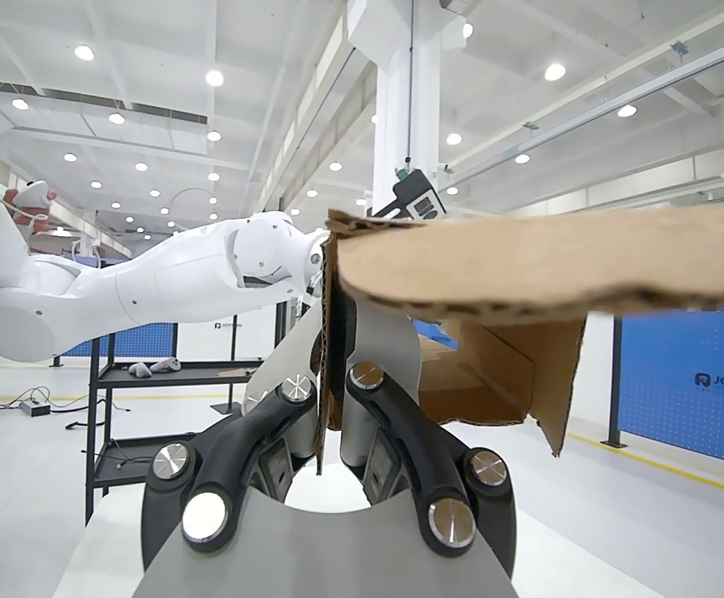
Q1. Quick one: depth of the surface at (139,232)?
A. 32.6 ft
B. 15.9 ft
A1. B

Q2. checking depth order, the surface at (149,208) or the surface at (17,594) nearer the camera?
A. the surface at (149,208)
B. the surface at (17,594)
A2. B

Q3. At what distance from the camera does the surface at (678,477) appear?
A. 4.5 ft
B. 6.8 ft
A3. B

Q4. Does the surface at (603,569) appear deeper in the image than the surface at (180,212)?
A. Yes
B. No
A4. B

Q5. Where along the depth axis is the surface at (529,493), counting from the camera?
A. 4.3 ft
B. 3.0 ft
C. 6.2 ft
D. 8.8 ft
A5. C

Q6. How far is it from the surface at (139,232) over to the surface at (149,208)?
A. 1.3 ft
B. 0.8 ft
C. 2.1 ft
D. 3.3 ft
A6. A

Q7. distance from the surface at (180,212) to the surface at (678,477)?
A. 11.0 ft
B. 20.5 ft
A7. B

